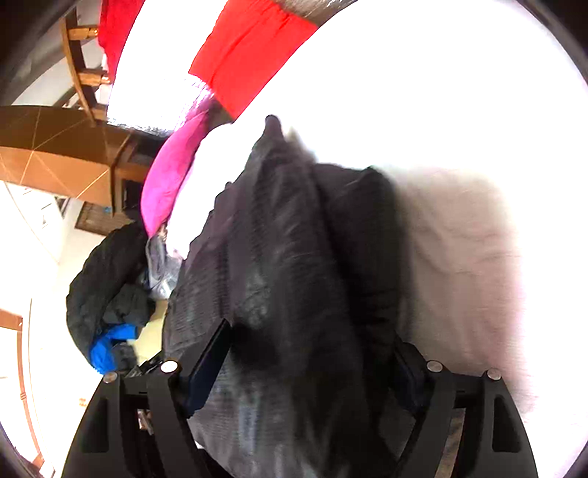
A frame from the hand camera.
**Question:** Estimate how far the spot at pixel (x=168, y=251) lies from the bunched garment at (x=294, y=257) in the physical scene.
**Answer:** 81 cm.

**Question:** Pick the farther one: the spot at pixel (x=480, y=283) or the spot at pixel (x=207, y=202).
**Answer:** The spot at pixel (x=207, y=202).

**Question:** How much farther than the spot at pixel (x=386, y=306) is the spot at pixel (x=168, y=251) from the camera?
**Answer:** 66 cm.

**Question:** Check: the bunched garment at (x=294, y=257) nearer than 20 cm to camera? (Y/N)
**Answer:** Y.

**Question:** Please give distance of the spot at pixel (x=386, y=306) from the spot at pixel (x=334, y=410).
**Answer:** 5 cm.

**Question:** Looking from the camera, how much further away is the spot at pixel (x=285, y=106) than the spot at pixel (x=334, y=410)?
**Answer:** 18 cm.

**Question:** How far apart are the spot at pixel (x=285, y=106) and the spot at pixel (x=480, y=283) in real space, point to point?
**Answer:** 30 cm.

